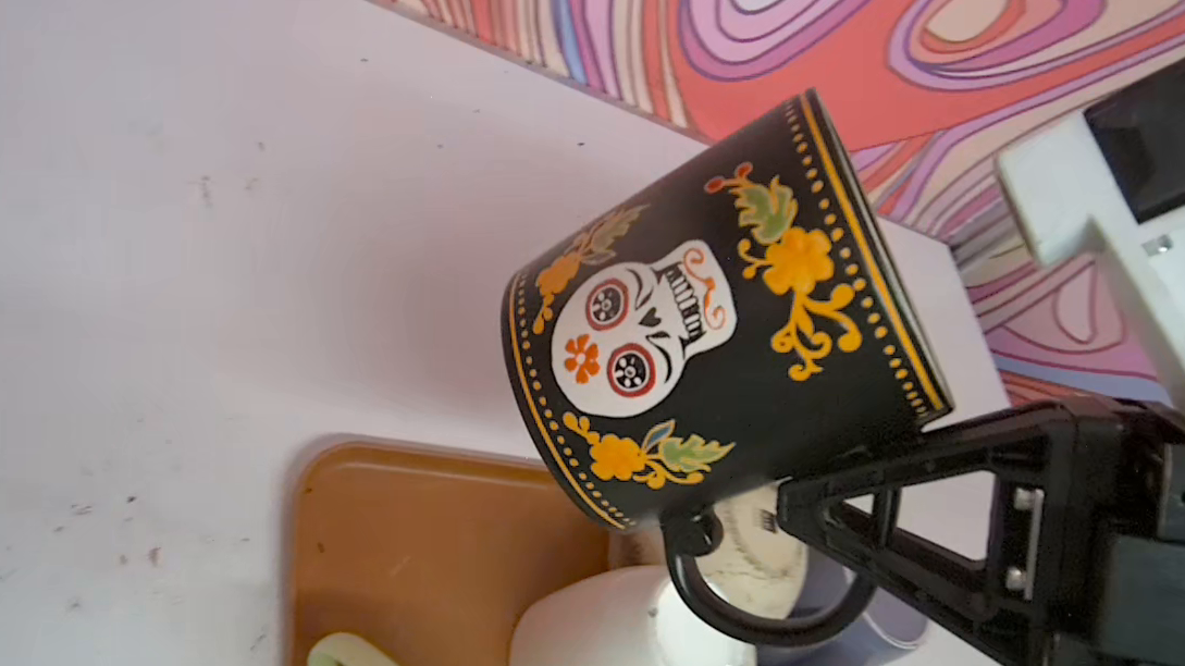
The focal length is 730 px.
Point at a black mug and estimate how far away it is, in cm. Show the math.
Pixel: (715, 350)
Opposite edges: (572, 496), (912, 313)
Size in the image = √((912 − 572)² + (496 − 313)²) = 386 px
Physical size ≈ 11.1 cm
Depth = focal length × physical size / size in the image = 730 × 11.1 / 386 = 21.0 cm
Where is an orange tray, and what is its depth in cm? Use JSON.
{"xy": [432, 541], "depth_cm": 38.9}
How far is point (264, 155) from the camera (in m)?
0.44
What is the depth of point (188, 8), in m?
0.46
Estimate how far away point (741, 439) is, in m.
0.22
